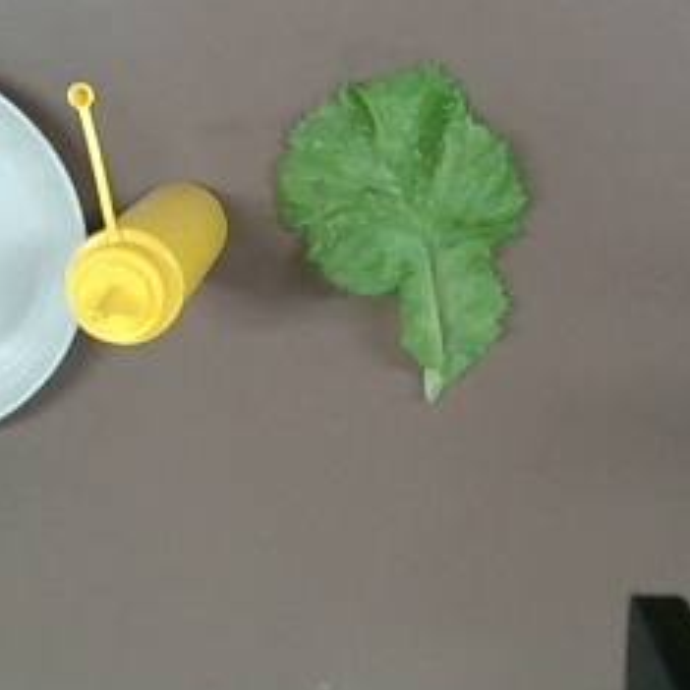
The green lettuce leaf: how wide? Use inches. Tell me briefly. roughly 5.5 in
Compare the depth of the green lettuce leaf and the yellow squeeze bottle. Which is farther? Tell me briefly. The green lettuce leaf is farther.
